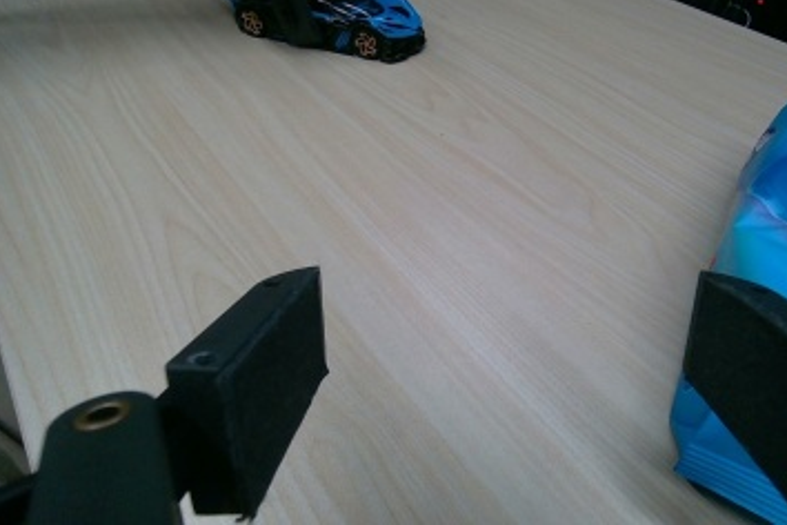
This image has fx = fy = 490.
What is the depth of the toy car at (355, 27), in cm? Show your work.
Real size ≈ 14.1 cm
Endpoints: (238, 27), (423, 27)
Size in pixels = 423 − 238 = 185 px
Distance from the camera = focal length × real size / size in pixels = 490 × 14.1 / 185 = 37.3 cm
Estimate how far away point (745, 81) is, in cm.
38.6
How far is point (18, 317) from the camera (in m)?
0.182
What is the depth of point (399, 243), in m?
0.226
